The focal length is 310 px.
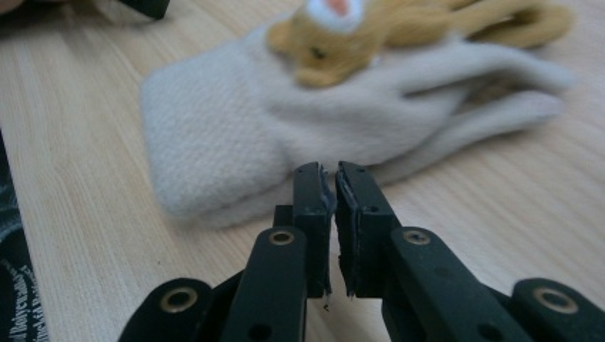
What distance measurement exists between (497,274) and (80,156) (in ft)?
0.694

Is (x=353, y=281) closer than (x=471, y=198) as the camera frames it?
Yes

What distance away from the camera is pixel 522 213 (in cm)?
12.4

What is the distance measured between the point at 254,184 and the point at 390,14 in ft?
0.342

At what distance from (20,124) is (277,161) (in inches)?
6.98

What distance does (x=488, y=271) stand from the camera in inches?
4.56

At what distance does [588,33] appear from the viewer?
0.167 meters

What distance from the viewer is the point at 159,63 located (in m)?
0.207

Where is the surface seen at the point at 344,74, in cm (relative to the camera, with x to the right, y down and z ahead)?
(2.0, -4.4, 14.3)

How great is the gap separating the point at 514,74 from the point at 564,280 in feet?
0.303

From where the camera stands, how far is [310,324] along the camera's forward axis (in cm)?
11.4

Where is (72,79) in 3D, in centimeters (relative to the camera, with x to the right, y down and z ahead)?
(-15.7, -6.2, 21.0)

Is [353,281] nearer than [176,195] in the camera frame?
Yes

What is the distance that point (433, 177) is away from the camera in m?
0.137

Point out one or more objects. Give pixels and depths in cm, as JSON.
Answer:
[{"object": "beige knitted glove", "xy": [286, 134], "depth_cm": 13.5}]

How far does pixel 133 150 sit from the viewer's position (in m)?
0.171

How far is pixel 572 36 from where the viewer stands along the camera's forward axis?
16.7 cm
